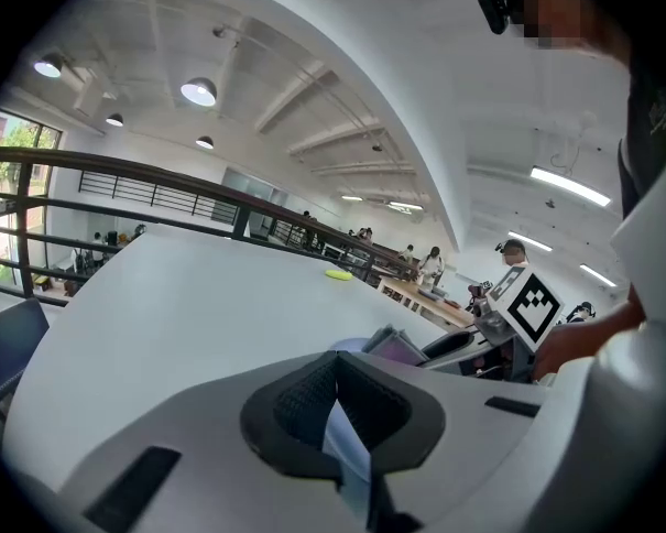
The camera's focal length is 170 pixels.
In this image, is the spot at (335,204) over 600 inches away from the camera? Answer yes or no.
No.
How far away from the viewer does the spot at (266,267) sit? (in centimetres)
56.8 centimetres.
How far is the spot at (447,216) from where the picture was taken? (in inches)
107.4 inches.
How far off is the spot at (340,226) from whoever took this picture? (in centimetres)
605.1 centimetres.
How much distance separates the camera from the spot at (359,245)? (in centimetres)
152.8 centimetres.
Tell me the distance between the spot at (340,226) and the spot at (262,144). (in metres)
4.231 metres.
